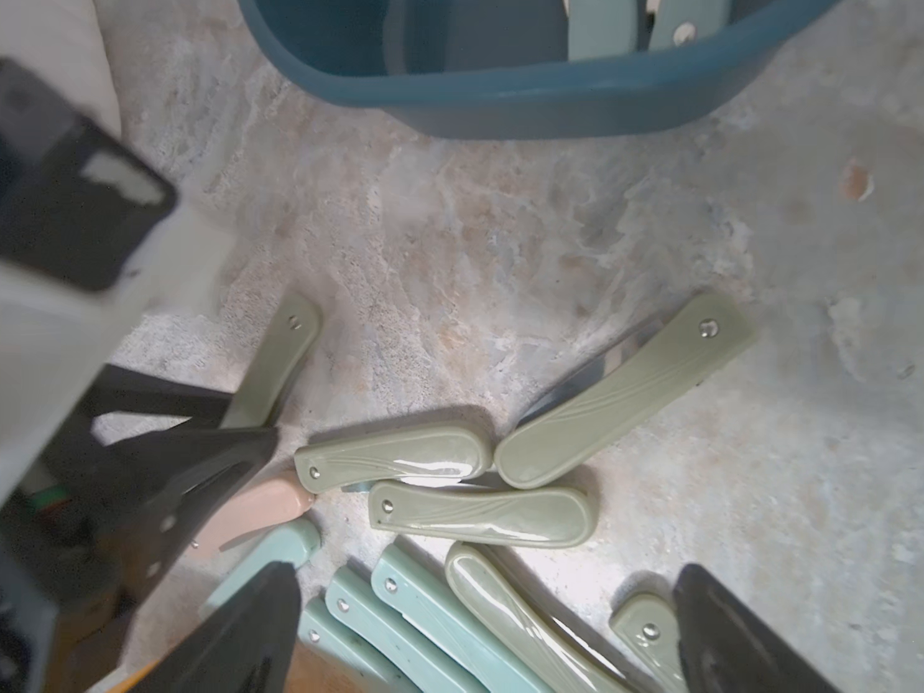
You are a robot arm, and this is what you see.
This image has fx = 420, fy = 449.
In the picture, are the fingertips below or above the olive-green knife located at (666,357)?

below

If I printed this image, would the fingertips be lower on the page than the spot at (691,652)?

no

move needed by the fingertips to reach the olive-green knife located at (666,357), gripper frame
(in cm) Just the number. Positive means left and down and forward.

[-6.3, -1.8, 6.4]

